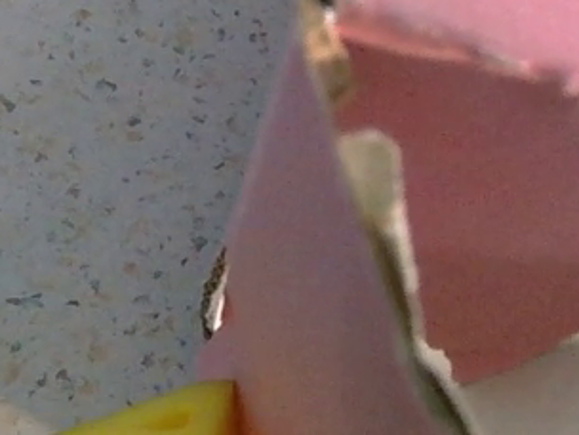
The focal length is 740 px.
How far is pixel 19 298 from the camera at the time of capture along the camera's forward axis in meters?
0.151

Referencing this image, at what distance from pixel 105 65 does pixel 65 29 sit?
13mm

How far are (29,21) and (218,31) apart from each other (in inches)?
1.74

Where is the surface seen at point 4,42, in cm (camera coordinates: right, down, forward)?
(-6.5, -4.0, 16.6)

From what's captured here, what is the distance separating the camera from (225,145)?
6.77 inches

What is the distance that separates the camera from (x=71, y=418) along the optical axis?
14.7 cm

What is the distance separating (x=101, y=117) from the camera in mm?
166

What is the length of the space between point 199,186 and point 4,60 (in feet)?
0.170

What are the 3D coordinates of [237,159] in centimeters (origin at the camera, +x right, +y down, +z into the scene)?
(-1.2, -1.4, 17.1)

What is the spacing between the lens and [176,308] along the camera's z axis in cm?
15.8

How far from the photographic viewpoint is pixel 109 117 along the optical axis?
0.167 m

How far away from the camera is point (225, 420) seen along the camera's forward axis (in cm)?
8.1

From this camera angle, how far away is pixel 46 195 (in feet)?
0.519

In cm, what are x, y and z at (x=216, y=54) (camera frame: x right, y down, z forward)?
(-1.8, -4.0, 17.9)

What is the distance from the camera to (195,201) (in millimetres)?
166

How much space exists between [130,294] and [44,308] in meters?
0.017
